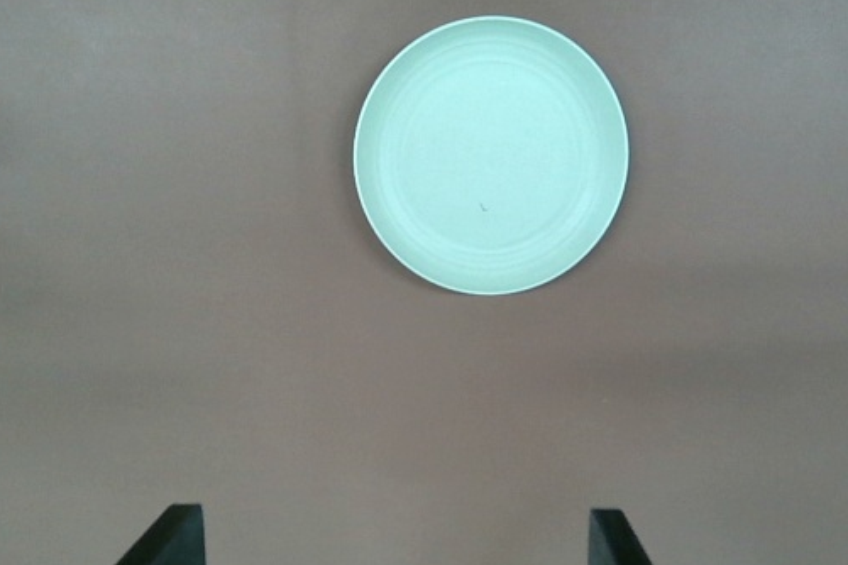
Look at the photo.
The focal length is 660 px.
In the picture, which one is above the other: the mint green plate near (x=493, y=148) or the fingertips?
the mint green plate near (x=493, y=148)
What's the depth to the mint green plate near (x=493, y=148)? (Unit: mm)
555mm
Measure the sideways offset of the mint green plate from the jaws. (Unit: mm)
right 55mm
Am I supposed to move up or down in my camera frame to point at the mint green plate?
up
